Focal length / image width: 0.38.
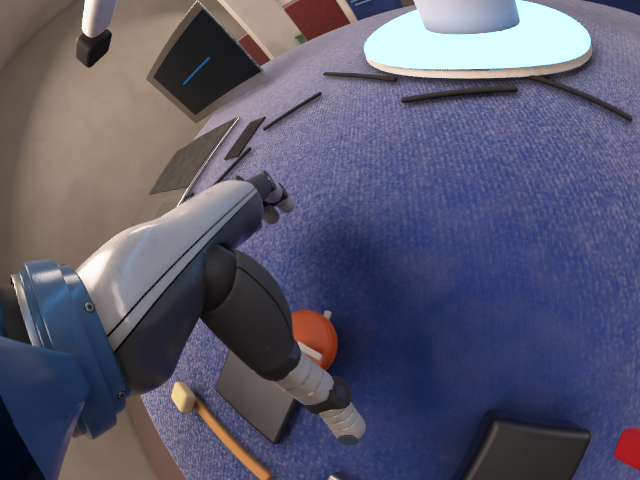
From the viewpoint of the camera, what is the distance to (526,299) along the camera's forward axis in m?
0.156

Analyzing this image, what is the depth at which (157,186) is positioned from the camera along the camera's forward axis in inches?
41.08

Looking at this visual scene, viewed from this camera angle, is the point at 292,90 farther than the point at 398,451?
Yes

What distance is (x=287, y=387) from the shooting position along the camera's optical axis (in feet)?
0.424

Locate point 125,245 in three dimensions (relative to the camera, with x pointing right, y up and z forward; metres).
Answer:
(-0.067, -0.002, 0.066)

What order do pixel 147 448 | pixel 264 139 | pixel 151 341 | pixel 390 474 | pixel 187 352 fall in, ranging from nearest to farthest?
pixel 151 341, pixel 390 474, pixel 187 352, pixel 264 139, pixel 147 448

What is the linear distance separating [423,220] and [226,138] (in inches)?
30.05

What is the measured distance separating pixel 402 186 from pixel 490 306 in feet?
0.570

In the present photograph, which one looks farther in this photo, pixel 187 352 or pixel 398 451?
pixel 187 352

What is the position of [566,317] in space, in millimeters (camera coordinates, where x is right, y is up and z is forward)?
(210, -66, 126)

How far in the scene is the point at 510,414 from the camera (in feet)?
0.351

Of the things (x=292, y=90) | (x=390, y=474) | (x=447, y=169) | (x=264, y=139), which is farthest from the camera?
(x=292, y=90)

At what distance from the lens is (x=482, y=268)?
0.193 m

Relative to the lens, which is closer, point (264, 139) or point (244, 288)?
point (244, 288)

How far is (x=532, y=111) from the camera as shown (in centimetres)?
21.8

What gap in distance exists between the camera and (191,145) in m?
1.000

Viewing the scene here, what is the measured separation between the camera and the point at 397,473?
0.139 m

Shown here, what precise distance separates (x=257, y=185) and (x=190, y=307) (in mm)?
123

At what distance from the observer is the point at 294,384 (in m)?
0.127

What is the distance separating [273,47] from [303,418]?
2798 mm

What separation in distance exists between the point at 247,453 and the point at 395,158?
42.9cm

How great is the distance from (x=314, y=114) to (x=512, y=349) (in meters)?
0.541

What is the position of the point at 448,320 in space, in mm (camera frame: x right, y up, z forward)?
(115, -72, 190)
